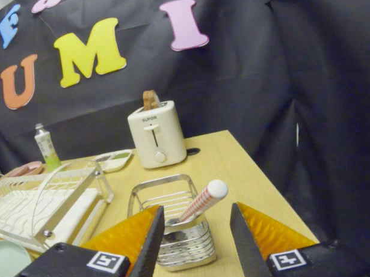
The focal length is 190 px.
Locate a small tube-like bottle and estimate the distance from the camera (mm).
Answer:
(45, 145), 565 mm

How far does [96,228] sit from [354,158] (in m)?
0.751

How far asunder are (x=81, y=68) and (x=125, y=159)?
52.9 centimetres

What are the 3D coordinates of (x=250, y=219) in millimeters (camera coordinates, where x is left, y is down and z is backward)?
(-42, 62, -111)

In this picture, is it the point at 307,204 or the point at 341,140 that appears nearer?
the point at 341,140

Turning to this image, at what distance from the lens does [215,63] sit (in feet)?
2.452

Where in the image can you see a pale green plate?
[4,260]

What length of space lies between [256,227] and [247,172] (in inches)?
12.07

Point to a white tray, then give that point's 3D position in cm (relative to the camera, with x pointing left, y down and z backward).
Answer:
(114, 159), at (24.4, 8.4, -63.2)

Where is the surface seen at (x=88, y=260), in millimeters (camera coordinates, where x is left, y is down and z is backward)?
(43, 61, -60)

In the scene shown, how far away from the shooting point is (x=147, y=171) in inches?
20.03

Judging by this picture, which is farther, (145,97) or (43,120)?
(43,120)

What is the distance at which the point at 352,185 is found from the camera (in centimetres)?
47.3

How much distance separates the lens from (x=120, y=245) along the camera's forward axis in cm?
8.7

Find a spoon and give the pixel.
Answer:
(202, 201)

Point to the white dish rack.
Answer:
[39, 205]

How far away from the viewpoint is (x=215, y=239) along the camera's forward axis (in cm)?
22.9

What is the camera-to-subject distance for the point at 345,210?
0.506 meters

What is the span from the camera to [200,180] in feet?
1.342

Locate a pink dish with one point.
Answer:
(26,169)

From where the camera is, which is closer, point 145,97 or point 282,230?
point 282,230

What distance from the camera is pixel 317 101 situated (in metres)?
0.599

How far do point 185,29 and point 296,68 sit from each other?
0.508 meters
